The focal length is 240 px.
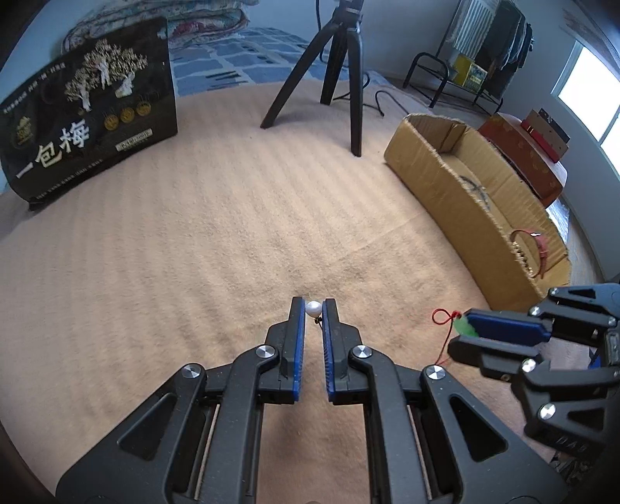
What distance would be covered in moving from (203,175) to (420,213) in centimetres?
22.2

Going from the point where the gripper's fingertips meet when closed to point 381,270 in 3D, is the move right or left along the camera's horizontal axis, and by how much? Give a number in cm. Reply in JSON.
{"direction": "right", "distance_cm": 5.7}

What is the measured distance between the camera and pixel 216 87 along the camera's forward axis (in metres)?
0.344

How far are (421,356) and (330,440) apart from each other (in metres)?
0.090

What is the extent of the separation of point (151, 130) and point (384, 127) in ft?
1.065

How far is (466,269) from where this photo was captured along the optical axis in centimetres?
20.3

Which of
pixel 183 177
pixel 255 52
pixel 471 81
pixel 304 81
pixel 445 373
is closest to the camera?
pixel 445 373

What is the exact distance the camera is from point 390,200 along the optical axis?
23.4 centimetres

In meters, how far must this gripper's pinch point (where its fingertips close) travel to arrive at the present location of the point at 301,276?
0.043

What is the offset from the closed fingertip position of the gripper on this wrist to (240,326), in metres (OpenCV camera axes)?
(-0.046, 0.018, 0.013)

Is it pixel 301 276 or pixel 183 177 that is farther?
pixel 183 177

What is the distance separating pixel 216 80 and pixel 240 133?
246 millimetres

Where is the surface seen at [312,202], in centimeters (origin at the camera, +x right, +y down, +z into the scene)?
(0.1, -3.8, 21.1)

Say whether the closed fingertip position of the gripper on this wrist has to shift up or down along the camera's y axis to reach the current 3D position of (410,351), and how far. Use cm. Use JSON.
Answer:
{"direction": "down", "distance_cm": 4.4}

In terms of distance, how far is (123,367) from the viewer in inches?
4.21

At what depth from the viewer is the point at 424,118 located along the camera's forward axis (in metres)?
0.236

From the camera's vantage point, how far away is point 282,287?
0.538ft

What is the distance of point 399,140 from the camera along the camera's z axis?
22.9 cm

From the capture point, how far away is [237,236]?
17.8cm

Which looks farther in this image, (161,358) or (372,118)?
(372,118)

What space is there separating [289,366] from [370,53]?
207.3 cm

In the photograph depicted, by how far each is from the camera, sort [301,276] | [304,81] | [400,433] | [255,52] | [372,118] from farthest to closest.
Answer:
[255,52], [304,81], [372,118], [301,276], [400,433]

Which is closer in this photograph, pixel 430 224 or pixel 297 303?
pixel 297 303

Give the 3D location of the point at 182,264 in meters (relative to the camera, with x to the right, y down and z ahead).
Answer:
(-0.094, 0.015, 0.157)

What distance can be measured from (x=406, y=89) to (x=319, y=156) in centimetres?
182.8

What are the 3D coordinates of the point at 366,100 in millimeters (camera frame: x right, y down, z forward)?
(100, -260, 367)

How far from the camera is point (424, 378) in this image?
65mm
